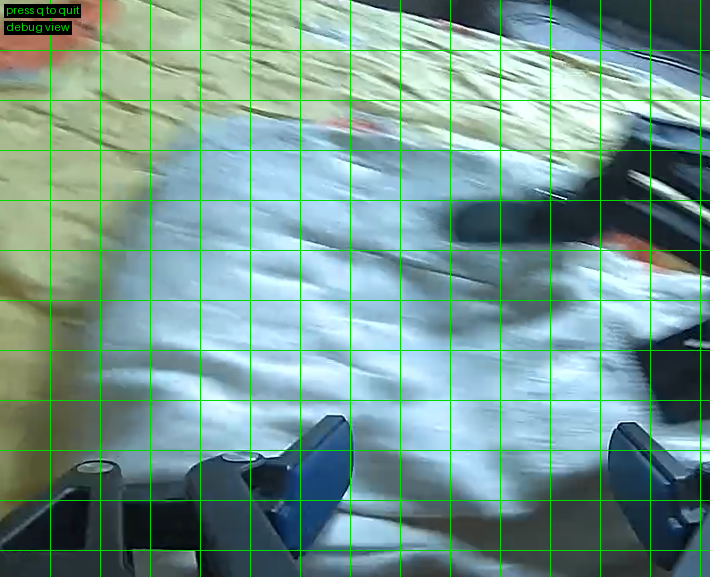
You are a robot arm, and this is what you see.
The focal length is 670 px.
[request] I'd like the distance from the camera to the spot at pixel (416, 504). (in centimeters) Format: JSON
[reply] {"answer_cm": 15.9}
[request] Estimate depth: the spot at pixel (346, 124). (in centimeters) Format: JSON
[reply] {"answer_cm": 42.6}
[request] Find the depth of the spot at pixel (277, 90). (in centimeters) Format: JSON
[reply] {"answer_cm": 45.0}
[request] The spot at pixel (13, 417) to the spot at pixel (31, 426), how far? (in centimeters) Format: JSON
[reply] {"answer_cm": 0.8}
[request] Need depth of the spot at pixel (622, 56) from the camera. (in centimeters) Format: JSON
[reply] {"answer_cm": 107.5}
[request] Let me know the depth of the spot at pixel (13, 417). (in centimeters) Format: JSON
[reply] {"answer_cm": 19.1}
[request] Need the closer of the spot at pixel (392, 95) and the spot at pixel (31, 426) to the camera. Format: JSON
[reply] {"answer": "spot at pixel (31, 426)"}
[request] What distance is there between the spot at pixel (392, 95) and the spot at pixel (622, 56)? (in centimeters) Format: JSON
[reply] {"answer_cm": 78.0}
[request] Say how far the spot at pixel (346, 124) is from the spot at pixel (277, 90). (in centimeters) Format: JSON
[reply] {"answer_cm": 6.3}
